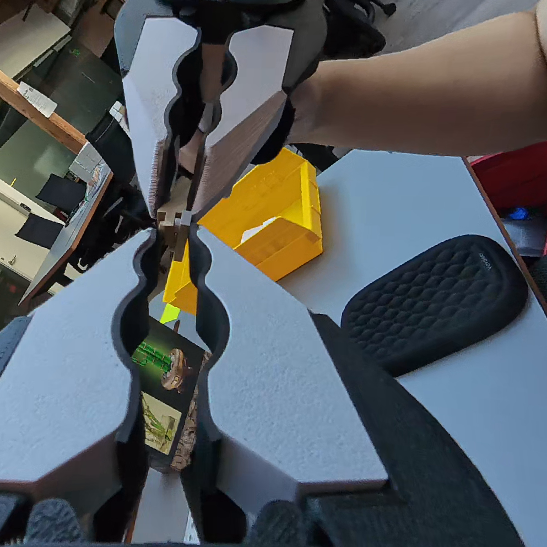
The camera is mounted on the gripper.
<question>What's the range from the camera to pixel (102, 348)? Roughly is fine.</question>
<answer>0.08m</answer>
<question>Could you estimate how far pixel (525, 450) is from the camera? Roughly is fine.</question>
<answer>0.39m</answer>
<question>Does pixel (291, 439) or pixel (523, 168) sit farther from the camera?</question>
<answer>pixel (523, 168)</answer>
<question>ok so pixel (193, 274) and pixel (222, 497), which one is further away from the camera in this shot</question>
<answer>pixel (222, 497)</answer>
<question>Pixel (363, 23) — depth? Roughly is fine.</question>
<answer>2.02m</answer>
